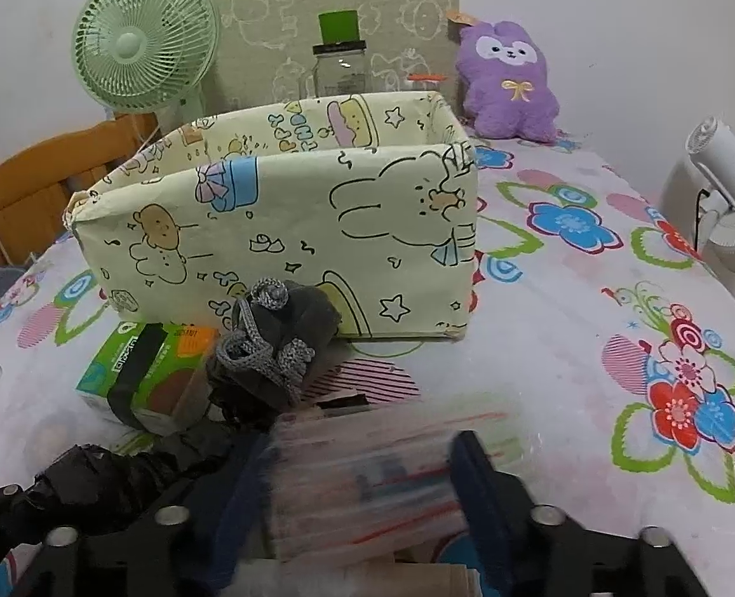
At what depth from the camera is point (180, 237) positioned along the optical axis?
158 mm

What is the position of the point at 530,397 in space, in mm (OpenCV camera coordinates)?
(74, 43, 161)

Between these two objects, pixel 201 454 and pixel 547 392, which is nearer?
pixel 201 454

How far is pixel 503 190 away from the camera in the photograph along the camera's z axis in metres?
0.337

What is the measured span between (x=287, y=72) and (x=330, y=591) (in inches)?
27.27

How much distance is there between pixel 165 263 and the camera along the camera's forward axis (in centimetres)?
16.9

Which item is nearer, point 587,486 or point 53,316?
point 587,486

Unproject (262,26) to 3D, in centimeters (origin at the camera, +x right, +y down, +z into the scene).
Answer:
(-17.0, -46.4, 52.5)

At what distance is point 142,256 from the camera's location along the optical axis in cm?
16.5

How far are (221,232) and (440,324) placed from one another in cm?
10.8

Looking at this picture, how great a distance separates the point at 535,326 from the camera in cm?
19.7

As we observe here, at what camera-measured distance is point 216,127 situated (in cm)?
26.6

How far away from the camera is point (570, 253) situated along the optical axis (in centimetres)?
25.0

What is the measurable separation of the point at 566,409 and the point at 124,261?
0.721ft

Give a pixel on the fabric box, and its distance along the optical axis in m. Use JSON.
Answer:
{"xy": [274, 235], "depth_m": 0.159}

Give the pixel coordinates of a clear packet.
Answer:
(363, 477)

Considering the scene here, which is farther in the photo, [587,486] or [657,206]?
[657,206]

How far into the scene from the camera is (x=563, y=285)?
222 mm

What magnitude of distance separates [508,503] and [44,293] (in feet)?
1.372
